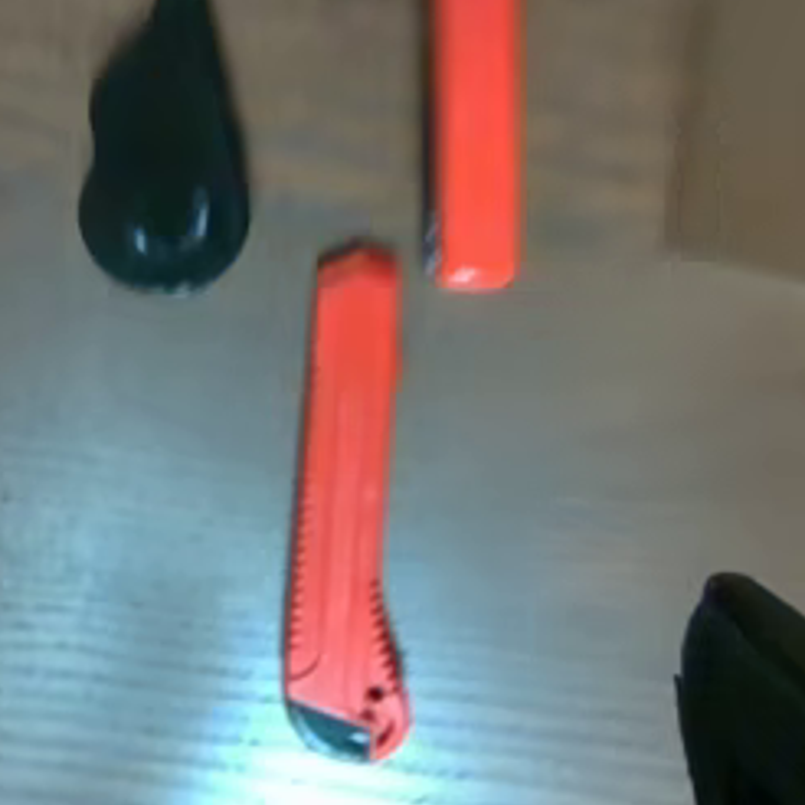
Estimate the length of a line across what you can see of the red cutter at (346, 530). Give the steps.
Actual size ≈ 14.8 cm
Edges: (346, 250), (346, 757)
Size in the image = 757 − 250 = 507 px
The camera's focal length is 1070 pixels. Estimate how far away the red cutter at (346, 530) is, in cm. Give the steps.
Distance = focal length × actual size ÷ size in the image = 1070 × 14.8 ÷ 507 = 31.2 cm
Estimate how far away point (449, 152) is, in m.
0.27
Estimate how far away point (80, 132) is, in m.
0.30
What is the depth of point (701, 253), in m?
0.29
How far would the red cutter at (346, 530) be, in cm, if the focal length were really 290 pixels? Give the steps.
Distance = focal length × actual size ÷ size in the image = 290 × 14.8 ÷ 507 = 8.5 cm
